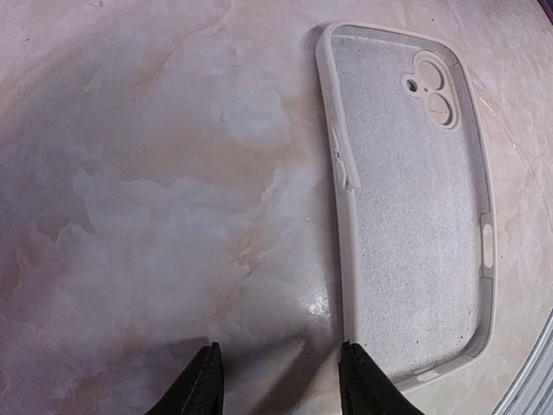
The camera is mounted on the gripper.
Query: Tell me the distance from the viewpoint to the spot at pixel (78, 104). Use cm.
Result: Somewhere near 9.2cm.
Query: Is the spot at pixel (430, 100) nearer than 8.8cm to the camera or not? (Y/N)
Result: N
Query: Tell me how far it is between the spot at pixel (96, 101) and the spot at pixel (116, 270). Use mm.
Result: 61mm or so.
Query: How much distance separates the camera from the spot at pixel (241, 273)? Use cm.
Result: About 10.1cm from the camera.
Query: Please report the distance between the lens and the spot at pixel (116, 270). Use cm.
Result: 9.2cm, roughly.
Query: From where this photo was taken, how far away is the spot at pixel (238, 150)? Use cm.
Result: Roughly 10.3cm.
